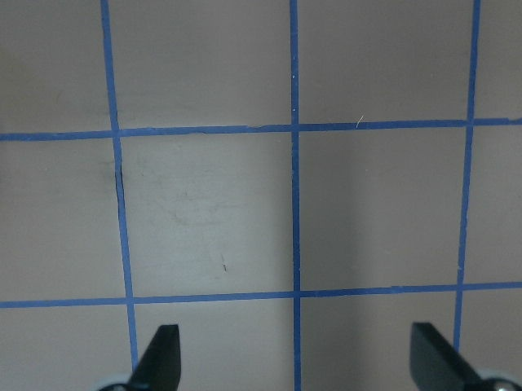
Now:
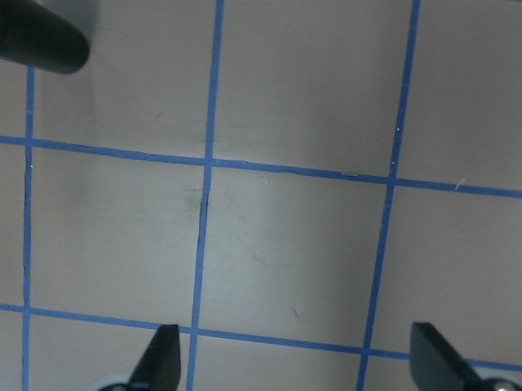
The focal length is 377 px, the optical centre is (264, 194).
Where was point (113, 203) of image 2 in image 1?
[29, 186]
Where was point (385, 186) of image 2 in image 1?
[290, 133]
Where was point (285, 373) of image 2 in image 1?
[225, 327]
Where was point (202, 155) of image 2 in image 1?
[109, 128]
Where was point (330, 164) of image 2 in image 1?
[234, 120]
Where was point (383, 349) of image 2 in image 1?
[313, 289]
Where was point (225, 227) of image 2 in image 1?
[143, 195]
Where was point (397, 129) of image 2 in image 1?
[293, 76]
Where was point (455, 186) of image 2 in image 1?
[356, 124]
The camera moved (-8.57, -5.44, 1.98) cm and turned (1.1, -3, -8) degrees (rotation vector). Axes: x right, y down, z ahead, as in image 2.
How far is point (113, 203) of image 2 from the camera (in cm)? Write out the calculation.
Match in image 1: (29, 186)
Lens distortion: small
Without the rotation = (29, 186) rotated by (-1.1, 3, 8) degrees = (58, 163)
Shift in x = 58 - 113 = -55 px
Pixels from centre = 58 - 264 = -206 px
Depth = (focal length · move right - pixels from centre · move ahead) / shift = (377 · (-8.57) - (-206) · 1.98) / (-55) = (-3230.89 - (-407.88)) / (-55) = -2823.01 / (-55) = 51.3 cm
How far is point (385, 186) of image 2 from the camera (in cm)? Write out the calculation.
Match in image 1: (290, 133)
Lens distortion: small
Without the rotation = (290, 133) rotated by (-1.1, 3, 8) degrees = (318, 146)
Shift in x = 318 - 385 = -67 px
Pixels from centre = 318 - 264 = 54 px
Depth = (focal length · move right - pixels from centre · move ahead) / shift = (377 · (-8.57) - 54 · 1.98) / (-67) = (-3230.89 - 106.92) / (-67) = -3337.81 / (-67) = 49.8 cm
